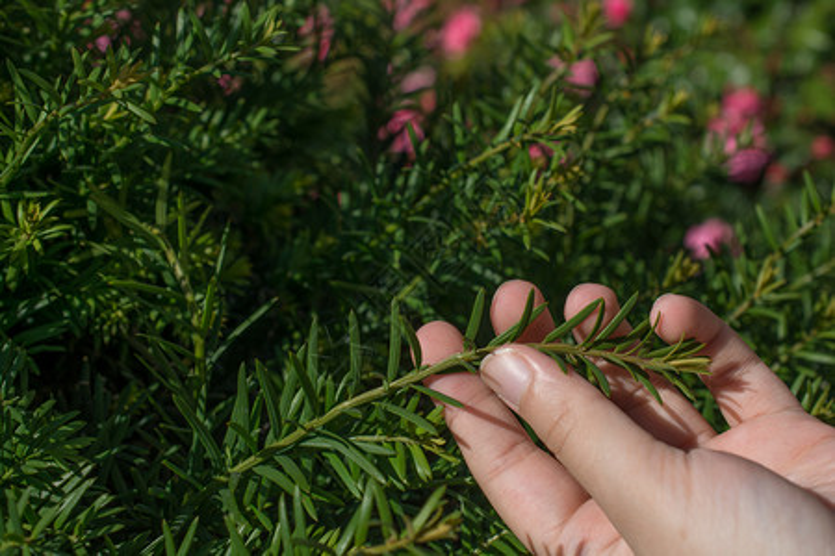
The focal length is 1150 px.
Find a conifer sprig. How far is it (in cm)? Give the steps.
Pixel: (557, 347)
Endpoints: (219, 477), (698, 343)
Apparent size = √((698 − 219)² + (477 − 343)²) = 497 px
True size ≈ 14.3 cm
Distance = focal length × true size ÷ apparent size = 1150 × 14.3 ÷ 497 = 33.1 cm
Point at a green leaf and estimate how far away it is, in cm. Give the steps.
Pixel: (346, 453)
Endpoints: (310, 438), (385, 477)
Apparent size = √((385 − 310)² + (477 − 438)²) = 85 px
True size ≈ 2.3 cm
Distance = focal length × true size ÷ apparent size = 1150 × 2.3 ÷ 85 = 31.1 cm
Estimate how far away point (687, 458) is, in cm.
33.2
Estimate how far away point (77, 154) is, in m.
0.358
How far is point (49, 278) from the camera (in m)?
0.355
